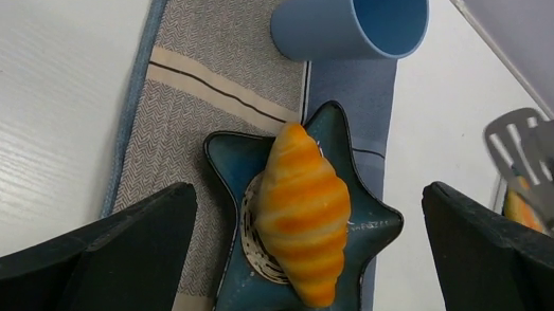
real distance the star plate located at (254, 295) to the bread located at (304, 200)	9cm
the bread located at (304, 200) long side	12cm
the bread located at (304, 200)_width	7cm
